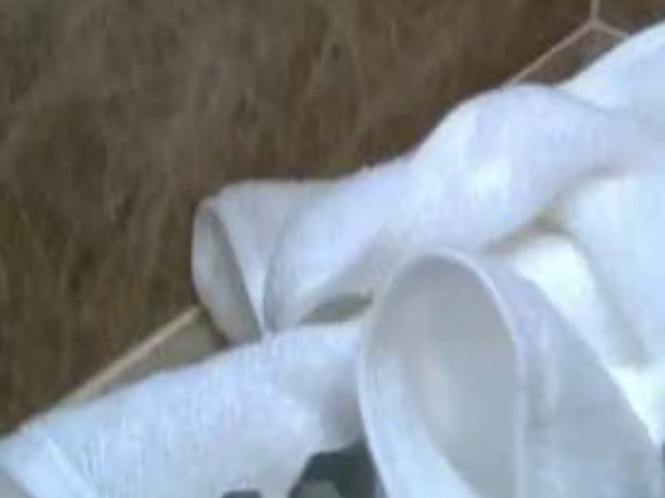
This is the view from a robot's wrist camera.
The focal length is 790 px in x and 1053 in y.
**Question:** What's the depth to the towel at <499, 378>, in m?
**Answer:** about 0.181 m

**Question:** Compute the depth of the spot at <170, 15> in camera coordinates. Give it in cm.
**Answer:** about 28.6 cm

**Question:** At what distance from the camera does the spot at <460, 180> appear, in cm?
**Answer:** about 24.6 cm

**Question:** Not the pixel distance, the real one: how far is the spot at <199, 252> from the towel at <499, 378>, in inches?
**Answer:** about 6.5 in

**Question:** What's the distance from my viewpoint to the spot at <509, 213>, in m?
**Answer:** about 0.235 m

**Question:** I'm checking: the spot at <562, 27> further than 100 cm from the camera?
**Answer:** no

